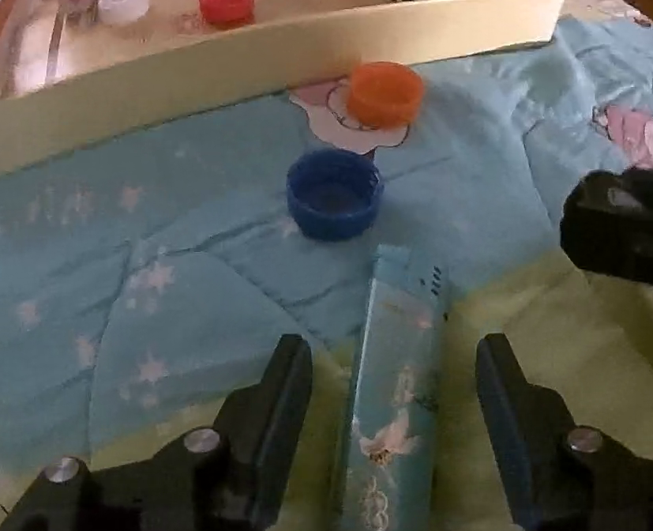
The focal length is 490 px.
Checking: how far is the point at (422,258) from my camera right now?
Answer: 5.4 inches
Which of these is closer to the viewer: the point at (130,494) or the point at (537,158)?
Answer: the point at (130,494)
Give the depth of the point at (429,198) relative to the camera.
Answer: 6.3 inches
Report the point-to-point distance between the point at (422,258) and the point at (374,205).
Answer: 0.9 inches
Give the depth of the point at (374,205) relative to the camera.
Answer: 5.8 inches
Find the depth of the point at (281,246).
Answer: 5.9 inches
